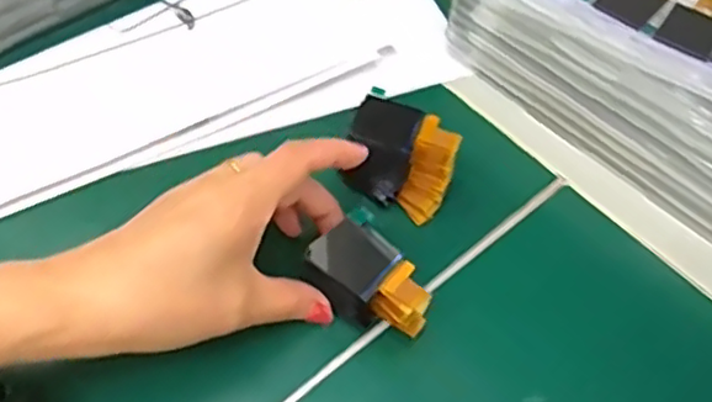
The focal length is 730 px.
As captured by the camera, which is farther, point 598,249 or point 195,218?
point 598,249

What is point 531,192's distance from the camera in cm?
39.0

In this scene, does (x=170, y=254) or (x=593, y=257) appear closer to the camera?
(x=170, y=254)

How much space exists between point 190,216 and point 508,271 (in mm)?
162

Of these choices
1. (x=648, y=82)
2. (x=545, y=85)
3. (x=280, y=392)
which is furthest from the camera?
(x=545, y=85)

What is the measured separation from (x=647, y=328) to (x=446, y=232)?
0.106 m

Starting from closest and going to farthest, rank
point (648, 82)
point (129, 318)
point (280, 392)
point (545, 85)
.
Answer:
1. point (129, 318)
2. point (280, 392)
3. point (648, 82)
4. point (545, 85)

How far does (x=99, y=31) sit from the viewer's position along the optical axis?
441 millimetres

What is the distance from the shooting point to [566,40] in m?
0.379

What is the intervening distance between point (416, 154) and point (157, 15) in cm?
19.8

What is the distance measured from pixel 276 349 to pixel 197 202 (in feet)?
0.265

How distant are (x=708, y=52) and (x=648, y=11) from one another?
38 mm

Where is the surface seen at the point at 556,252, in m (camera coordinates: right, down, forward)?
(0.102, 0.026, 0.373)

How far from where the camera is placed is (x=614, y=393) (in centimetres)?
33.6

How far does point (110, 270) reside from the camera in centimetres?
27.2

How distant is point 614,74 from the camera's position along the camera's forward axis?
368 millimetres

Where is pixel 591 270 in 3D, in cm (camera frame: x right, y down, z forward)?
(11.9, 3.5, 37.0)

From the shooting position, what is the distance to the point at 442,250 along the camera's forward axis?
0.365 m

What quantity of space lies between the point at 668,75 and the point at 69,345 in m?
0.294

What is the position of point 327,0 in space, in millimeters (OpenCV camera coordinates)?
(-19, -128, 470)

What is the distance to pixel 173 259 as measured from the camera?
0.917ft

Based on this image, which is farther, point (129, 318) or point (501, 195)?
point (501, 195)

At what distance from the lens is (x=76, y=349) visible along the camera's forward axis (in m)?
0.272
